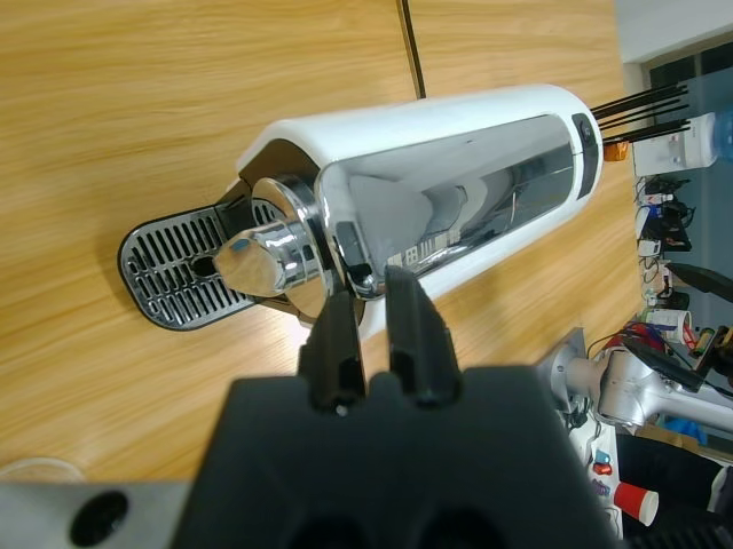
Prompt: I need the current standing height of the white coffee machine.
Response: 8.6 in

